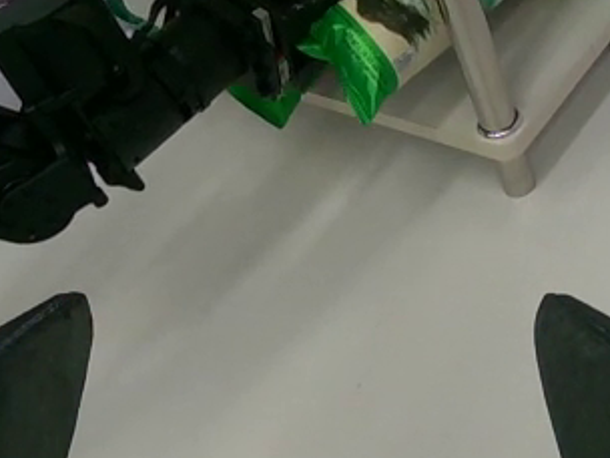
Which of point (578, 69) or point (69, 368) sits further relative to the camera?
point (578, 69)

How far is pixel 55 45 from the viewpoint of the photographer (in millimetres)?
432

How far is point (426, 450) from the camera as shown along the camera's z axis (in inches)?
18.72

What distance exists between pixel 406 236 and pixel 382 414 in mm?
145

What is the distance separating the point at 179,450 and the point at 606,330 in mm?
476

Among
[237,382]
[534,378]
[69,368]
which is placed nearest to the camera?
[69,368]

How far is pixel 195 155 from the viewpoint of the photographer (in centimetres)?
76.9

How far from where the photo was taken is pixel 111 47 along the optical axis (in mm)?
448

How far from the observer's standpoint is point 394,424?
0.495m

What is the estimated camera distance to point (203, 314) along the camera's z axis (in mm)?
626

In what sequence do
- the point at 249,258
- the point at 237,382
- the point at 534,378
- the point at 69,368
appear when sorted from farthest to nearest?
the point at 249,258 → the point at 237,382 → the point at 534,378 → the point at 69,368

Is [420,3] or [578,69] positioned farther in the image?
[578,69]

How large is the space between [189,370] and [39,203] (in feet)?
0.624

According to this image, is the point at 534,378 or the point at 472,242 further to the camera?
the point at 472,242

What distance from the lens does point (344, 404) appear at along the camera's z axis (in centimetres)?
52.0

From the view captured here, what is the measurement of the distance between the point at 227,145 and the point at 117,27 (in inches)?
12.18

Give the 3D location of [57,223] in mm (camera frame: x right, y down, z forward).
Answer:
(-150, -3, 479)

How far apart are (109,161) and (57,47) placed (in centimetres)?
7.8

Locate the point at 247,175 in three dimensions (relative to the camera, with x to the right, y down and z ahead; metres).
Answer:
(-0.052, -0.049, 0.715)

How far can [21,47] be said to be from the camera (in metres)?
0.430

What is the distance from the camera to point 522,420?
46.2 centimetres

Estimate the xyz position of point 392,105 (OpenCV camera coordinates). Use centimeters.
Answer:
(6.6, -9.3, 59.1)
